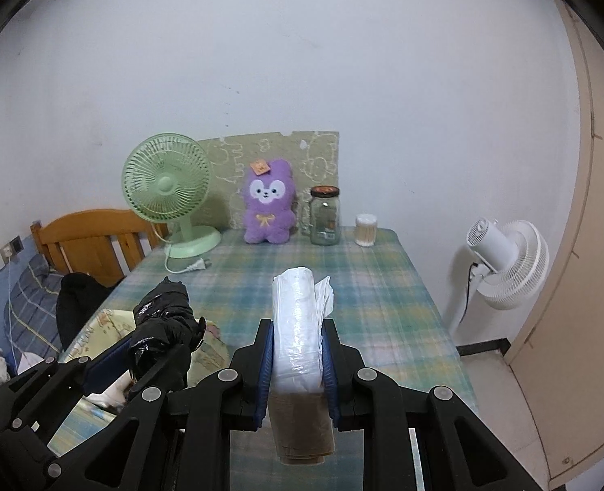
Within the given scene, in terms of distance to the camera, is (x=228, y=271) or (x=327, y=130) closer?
(x=228, y=271)

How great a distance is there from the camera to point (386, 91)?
0.554m

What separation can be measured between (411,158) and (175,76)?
0.717m

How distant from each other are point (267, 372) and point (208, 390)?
26 millimetres

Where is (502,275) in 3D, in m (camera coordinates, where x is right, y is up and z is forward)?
(0.580, -0.074, 0.548)

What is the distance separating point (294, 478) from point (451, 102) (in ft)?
2.879

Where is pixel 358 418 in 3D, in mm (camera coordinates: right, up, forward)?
(17, -51, 60)

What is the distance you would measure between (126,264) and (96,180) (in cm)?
36.2

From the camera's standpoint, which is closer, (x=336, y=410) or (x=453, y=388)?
(x=336, y=410)

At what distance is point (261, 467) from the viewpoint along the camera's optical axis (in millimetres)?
188

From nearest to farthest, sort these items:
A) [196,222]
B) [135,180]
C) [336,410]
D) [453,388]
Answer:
[336,410], [453,388], [135,180], [196,222]

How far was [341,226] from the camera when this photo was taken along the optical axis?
73.8 cm

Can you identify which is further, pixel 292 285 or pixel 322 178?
pixel 322 178

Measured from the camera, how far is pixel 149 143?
1.421ft

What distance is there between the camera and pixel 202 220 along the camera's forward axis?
748 millimetres

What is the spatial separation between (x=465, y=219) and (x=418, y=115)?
1.219 ft

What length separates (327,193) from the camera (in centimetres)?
57.9

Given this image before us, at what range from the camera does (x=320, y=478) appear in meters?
0.176

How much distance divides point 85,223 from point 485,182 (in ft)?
4.805

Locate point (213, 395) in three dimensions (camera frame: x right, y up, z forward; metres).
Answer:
(-0.027, -0.045, 0.063)

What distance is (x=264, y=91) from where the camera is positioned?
1.872 ft

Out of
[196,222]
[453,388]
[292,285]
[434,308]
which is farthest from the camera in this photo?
[196,222]

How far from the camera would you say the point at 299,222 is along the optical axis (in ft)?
2.427
